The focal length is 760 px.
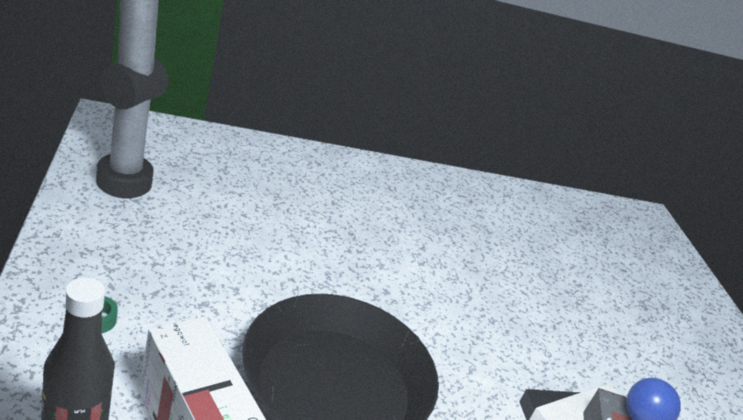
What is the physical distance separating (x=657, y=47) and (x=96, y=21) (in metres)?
3.813

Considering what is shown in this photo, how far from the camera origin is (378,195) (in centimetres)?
131.1

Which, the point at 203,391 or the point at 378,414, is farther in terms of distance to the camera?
the point at 378,414

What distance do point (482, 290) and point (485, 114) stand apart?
2.531 metres

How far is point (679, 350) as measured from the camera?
1177 mm

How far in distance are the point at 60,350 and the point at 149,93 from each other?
1.582 feet

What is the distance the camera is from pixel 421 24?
14.455 feet

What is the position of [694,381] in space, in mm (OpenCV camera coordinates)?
(480, 254, 1125)

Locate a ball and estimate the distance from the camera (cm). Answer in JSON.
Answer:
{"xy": [653, 401], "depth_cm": 81.2}

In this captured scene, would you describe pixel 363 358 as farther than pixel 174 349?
Yes

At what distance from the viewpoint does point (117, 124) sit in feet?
3.493

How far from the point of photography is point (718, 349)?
120.7 cm

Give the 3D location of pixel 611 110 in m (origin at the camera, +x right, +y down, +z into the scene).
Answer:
(1.292, -0.536, 4.082)

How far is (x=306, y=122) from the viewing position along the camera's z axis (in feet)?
10.025

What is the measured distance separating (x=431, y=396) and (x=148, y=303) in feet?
1.223

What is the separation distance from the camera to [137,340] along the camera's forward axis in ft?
2.960

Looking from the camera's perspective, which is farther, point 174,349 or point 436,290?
point 436,290

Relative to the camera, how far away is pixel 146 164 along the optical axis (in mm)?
1139
